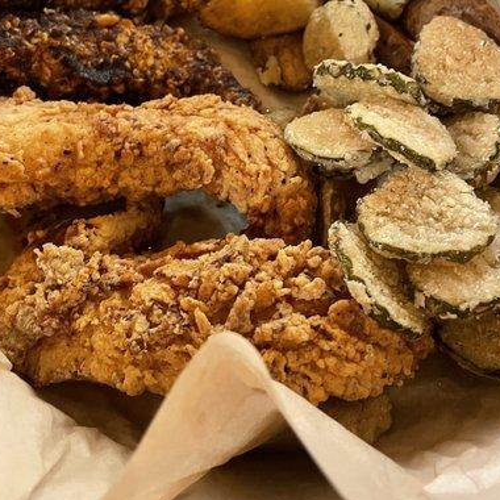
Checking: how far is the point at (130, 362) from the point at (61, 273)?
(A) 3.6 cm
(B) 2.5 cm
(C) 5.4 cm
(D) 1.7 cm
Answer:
(A)
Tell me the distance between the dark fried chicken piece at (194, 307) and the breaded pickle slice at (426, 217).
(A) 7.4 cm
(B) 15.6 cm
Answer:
(A)
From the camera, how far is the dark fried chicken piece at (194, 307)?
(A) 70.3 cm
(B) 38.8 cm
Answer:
(B)
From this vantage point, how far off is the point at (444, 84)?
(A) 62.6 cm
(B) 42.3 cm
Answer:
(B)
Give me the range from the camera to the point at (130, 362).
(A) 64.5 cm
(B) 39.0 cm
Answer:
(B)
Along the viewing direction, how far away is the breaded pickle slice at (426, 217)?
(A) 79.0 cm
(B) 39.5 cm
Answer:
(B)
